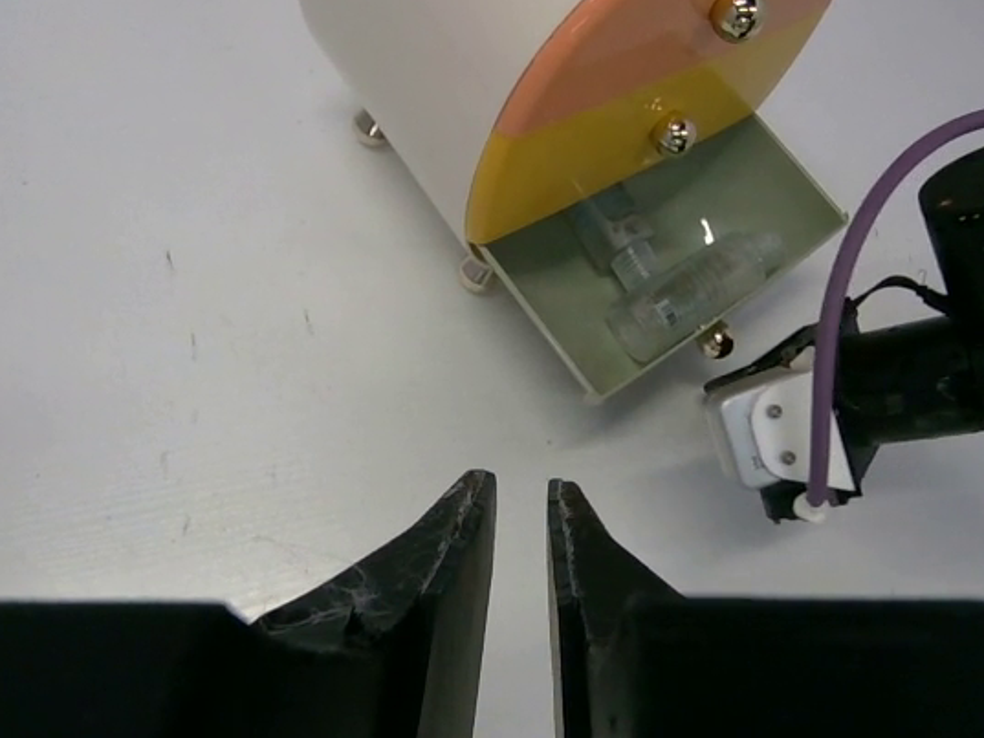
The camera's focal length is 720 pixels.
In this image, is the bottle at column 658, row 314 narrower than 2cm?
Options: Yes | No
Answer:
No
Estimate the camera's range to the bottle at column 658, row 314.
Options: 39cm | 20cm
Answer:
39cm
